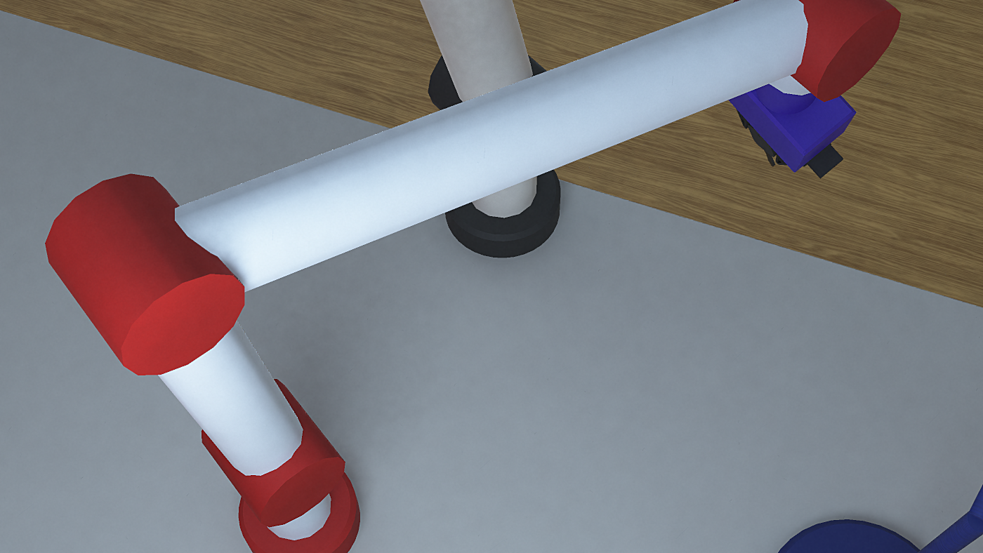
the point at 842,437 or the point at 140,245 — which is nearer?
the point at 140,245

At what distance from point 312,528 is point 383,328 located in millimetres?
196

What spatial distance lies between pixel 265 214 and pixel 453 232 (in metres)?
0.482

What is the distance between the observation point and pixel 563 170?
199.6 centimetres

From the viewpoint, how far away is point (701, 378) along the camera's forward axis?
1019 mm

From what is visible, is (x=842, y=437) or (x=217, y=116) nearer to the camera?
(x=842, y=437)

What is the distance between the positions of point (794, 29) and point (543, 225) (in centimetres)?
38.2

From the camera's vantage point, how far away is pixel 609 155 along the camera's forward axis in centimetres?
200.9

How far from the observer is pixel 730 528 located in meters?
0.956

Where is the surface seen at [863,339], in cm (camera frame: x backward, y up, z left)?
(-103.5, -5.1, -30.5)

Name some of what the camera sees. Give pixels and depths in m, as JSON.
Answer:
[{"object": "key", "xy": [762, 144], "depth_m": 1.029}]

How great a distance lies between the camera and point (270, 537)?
92.2cm

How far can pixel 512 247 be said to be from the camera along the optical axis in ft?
3.480

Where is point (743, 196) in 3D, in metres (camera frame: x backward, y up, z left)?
(-1.967, 0.125, -0.393)

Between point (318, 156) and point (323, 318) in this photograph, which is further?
point (323, 318)

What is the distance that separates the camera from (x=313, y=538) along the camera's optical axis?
921 mm

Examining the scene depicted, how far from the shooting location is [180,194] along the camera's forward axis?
1.117 m

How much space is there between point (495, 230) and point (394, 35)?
1163 mm
